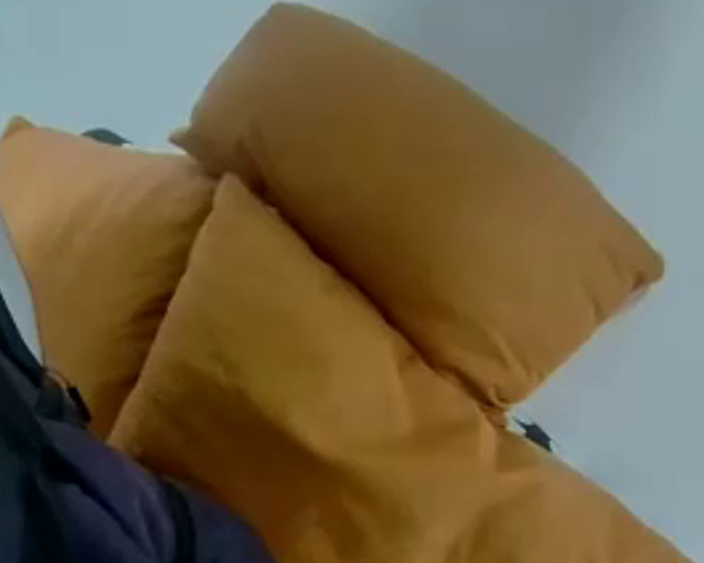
Need the camera-distance difference: the spot at (197,134) minus the spot at (383,168). Use centimeters. Answer: 5.1 cm
ok so the spot at (46,250) and the spot at (266,357), which one is further away from the camera in this shot Answer: the spot at (46,250)
Which is closer to the camera if you compare the spot at (405,386) and the spot at (35,269)? Answer: the spot at (405,386)
At what distance from the camera does the spot at (91,261) appear in centimeters? Answer: 34.9 cm
